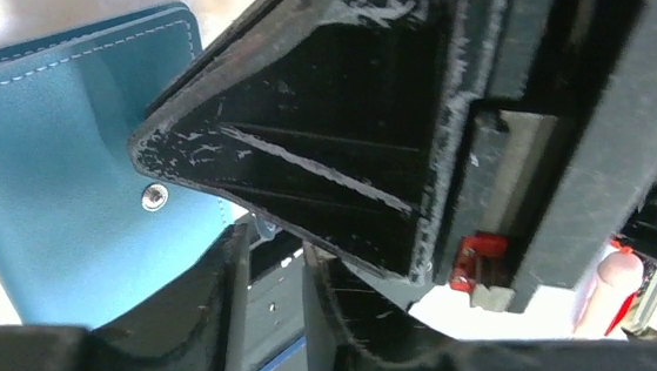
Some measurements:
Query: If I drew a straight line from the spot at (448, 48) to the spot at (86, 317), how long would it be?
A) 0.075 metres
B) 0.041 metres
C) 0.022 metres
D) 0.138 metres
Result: D) 0.138 metres
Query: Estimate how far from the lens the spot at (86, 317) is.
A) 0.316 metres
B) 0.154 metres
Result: B) 0.154 metres
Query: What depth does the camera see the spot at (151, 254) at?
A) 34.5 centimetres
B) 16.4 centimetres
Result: B) 16.4 centimetres
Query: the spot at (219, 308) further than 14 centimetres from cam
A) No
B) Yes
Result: A) No
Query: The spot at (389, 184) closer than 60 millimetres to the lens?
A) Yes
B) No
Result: B) No
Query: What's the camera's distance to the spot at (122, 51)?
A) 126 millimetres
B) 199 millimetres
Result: A) 126 millimetres
